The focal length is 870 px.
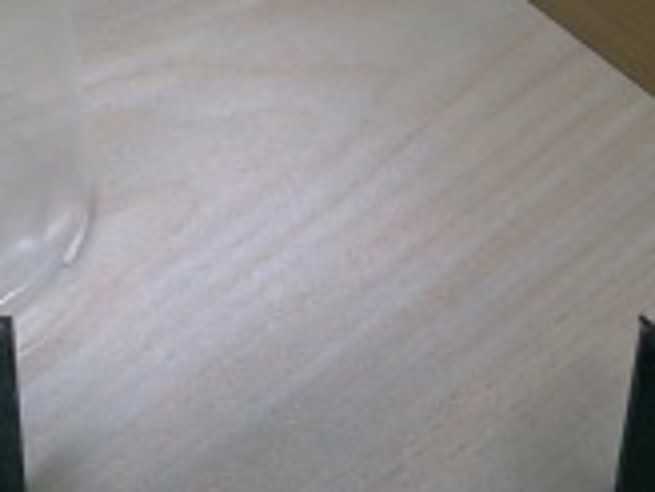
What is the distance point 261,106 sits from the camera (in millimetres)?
137

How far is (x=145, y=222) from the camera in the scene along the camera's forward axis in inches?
4.87

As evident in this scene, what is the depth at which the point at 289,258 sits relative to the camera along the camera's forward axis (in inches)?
4.79

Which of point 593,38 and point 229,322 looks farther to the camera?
point 593,38

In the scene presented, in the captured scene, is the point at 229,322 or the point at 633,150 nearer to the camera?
the point at 229,322

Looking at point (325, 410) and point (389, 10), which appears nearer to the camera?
point (325, 410)

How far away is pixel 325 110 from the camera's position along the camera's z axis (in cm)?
13.8

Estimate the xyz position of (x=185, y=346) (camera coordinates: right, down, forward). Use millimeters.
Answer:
(-19, 13, 112)

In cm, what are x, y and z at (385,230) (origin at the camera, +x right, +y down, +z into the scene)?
(0.8, -0.2, 12.6)

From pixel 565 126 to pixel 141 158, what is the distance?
0.065 metres

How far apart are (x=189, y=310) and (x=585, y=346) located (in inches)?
2.07

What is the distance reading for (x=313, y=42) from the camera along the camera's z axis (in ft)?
0.479

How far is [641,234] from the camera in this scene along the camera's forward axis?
0.128 meters

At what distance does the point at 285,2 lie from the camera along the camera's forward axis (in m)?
0.151

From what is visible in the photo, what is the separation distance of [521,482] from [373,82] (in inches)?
2.66

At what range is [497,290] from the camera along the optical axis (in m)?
0.121

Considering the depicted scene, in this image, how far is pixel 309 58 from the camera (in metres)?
0.144

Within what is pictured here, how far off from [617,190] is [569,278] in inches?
0.71

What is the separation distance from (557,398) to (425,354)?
1.7cm

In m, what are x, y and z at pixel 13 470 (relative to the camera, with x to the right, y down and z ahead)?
(-0.032, 0.023, 0.085)

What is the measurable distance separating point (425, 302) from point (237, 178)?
0.110 ft
